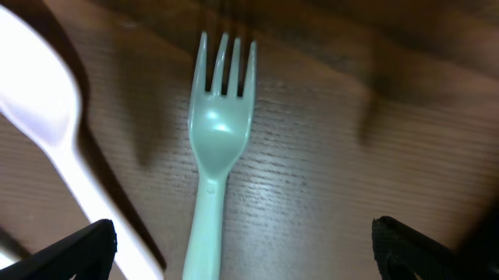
Measured only along the gripper's pointing direction, how far away from the fingertips is the white spoon at [40, 98]?
=> 1.0 in.
Follow the gripper's pointing line: does it get within 2 in of the white spoon at [40, 98]? Yes or no?
=> No.
Along the tool's pointing axis, how far past the tip is the fork?
=> 1.0 in.
how much do we shift the wrist sideways to center the fingers on the fork
=> Left: 0.4 in.
image from the wrist: is it up or down to get on the fork
=> Up.
